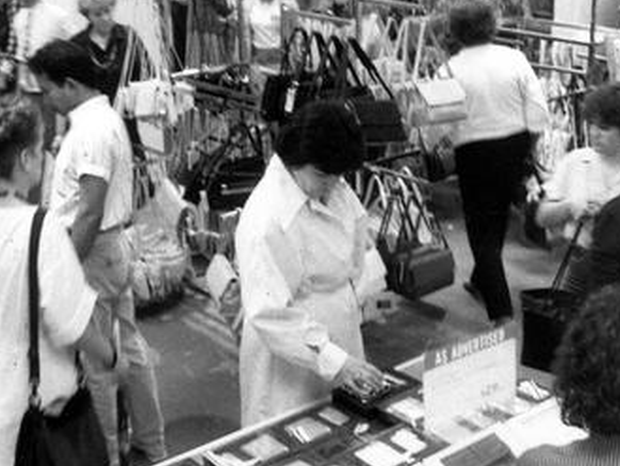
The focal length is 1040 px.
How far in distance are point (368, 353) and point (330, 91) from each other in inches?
52.7

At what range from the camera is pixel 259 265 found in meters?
2.88

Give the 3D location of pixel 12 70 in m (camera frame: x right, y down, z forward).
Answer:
(-1.68, -0.92, 5.86)

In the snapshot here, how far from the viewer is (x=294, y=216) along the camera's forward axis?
289 cm

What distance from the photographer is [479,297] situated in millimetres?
5547

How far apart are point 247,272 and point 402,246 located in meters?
2.01

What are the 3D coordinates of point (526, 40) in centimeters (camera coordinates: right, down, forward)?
(135, -120, 638)

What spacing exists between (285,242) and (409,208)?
7.05ft

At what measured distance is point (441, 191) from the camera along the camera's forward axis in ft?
23.5

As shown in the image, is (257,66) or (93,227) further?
(257,66)

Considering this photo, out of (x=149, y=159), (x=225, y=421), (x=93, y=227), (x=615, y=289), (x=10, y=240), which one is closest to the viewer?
(x=615, y=289)

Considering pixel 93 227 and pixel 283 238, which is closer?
pixel 283 238

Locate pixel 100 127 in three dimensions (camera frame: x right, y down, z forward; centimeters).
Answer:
(-70, -35, 348)

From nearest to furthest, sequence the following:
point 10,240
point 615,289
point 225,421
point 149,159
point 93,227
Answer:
point 615,289, point 10,240, point 93,227, point 225,421, point 149,159

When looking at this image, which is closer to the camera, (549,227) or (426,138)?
(549,227)

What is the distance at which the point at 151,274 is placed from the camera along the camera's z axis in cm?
536

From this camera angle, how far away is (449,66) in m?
4.68

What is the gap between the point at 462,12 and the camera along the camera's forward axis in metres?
4.57

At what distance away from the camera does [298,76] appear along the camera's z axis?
14.7ft

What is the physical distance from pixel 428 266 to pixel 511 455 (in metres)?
2.29

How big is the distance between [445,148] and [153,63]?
2.55 m

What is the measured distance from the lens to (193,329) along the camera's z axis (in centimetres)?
531

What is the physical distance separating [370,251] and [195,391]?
172 centimetres
